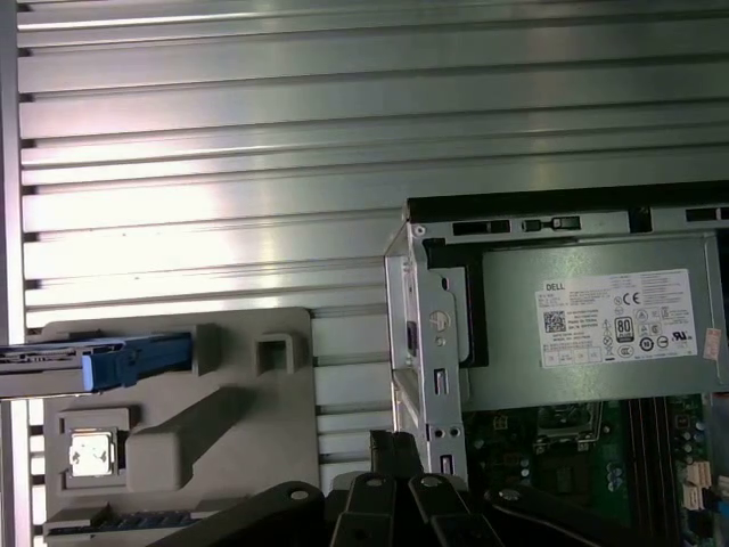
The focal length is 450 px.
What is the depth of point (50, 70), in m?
0.379
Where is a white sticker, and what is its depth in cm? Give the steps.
Pixel: (619, 318)
Edges: (539, 324), (692, 312)
Size in the image = √((692 − 539)² + (324 − 312)²) = 153 px
Actual size ≈ 7.7 cm
Distance from the camera = focal length × actual size ÷ size in the image = 450 × 7.7 ÷ 153 = 22.6 cm
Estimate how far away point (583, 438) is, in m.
0.350
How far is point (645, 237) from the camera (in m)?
0.218
